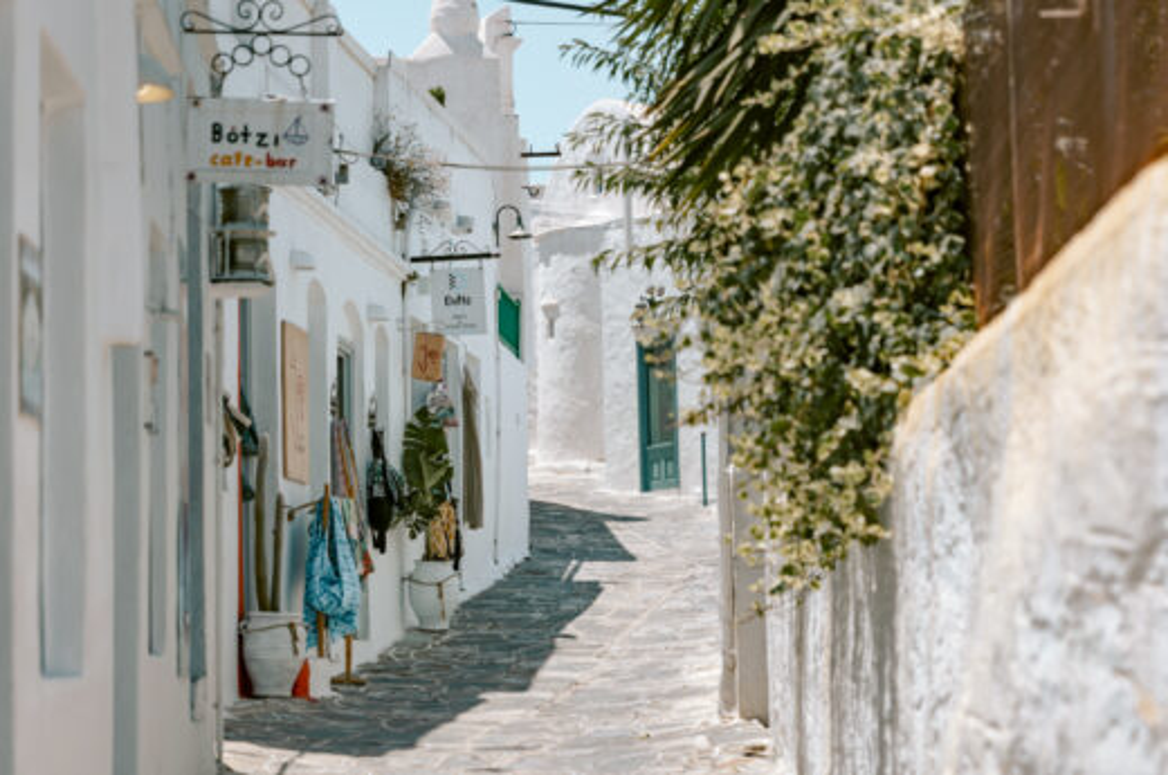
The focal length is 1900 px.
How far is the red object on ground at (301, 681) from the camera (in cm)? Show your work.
Opposite edges: (305, 659), (304, 699)
Real span ≈ 27.8 cm
Apparent span = √((305 − 304)² + (699 − 659)²) = 40 px
Depth = focal length × real span ÷ apparent span = 1900 × 27.8 ÷ 40 = 1320.5 cm
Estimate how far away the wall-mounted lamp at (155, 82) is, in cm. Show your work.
Opposite edges: (148, 53), (148, 104)
Real span ≈ 22.6 cm
Apparent span = 104 − 53 = 51 px
Depth = focal length × real span ÷ apparent span = 1900 × 22.6 ÷ 51 = 842.0 cm
